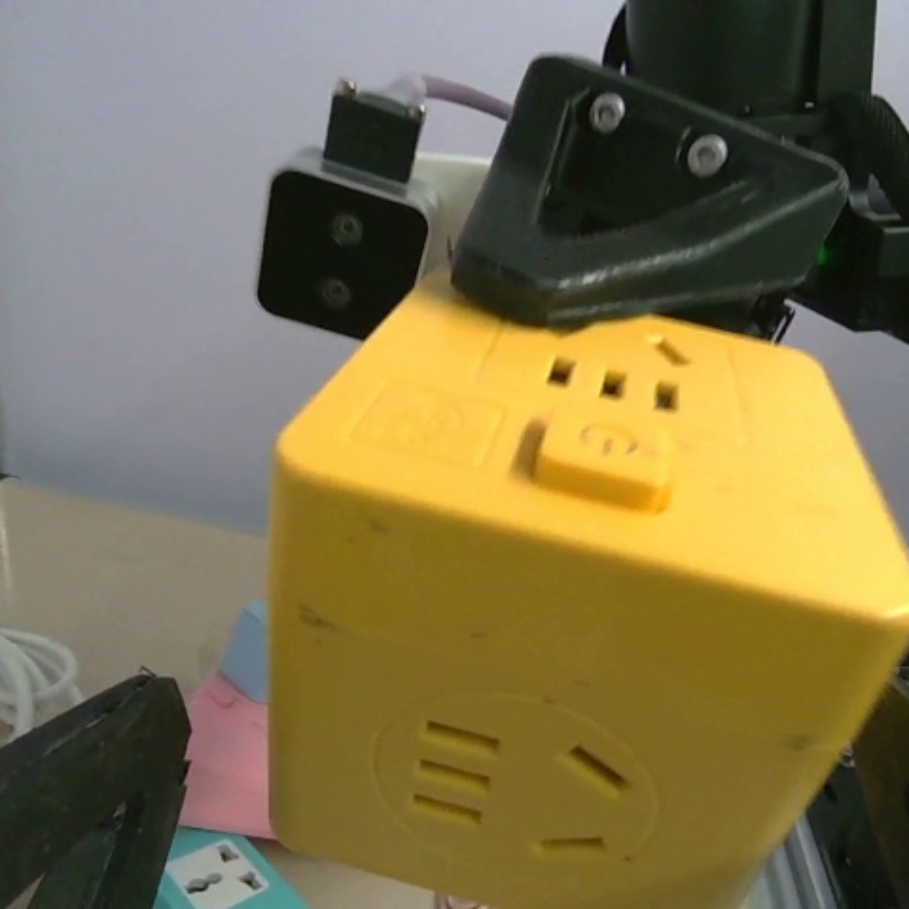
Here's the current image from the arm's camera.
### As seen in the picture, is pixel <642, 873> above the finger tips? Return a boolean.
False

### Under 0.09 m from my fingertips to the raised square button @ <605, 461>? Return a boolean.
True

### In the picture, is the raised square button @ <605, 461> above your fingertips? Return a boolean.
True

